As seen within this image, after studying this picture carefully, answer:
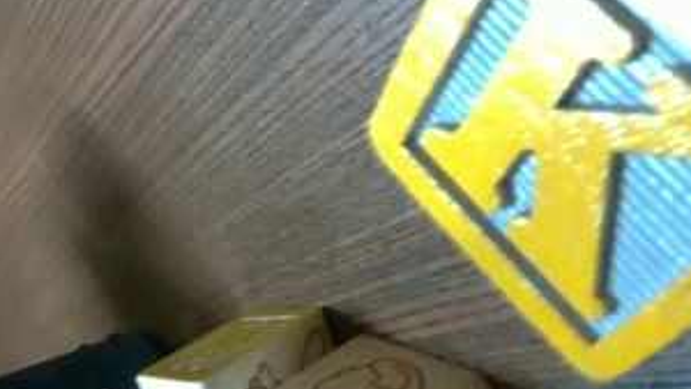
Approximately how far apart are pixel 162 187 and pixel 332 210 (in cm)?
6.3

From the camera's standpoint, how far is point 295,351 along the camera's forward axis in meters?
0.135

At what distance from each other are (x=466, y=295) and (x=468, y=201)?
51 millimetres

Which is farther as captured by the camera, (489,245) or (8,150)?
(8,150)

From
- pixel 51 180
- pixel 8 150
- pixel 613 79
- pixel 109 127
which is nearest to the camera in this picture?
pixel 613 79

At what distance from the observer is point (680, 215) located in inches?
1.91

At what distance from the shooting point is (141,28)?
15.5 centimetres

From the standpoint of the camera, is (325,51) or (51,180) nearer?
(325,51)

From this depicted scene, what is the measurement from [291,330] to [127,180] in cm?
7.6

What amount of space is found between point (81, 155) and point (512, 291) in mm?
171

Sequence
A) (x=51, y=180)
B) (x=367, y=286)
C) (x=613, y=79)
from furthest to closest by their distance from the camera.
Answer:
1. (x=51, y=180)
2. (x=367, y=286)
3. (x=613, y=79)

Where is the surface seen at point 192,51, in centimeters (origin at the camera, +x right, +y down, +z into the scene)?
(-2.9, -2.7, 14.3)

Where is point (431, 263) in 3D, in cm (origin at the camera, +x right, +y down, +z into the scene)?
(1.3, 1.1, 11.4)

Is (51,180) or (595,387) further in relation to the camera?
(51,180)

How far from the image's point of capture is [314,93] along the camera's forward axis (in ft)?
0.394

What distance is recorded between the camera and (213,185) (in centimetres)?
15.7

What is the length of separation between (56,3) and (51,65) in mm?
22

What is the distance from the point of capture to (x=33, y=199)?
0.850ft

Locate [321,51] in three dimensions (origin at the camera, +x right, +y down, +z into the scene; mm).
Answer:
(-4, -22, 115)

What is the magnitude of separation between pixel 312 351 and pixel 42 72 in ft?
0.405

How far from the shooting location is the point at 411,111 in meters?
0.063

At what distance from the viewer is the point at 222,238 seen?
0.162 m

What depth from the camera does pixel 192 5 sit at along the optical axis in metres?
0.137
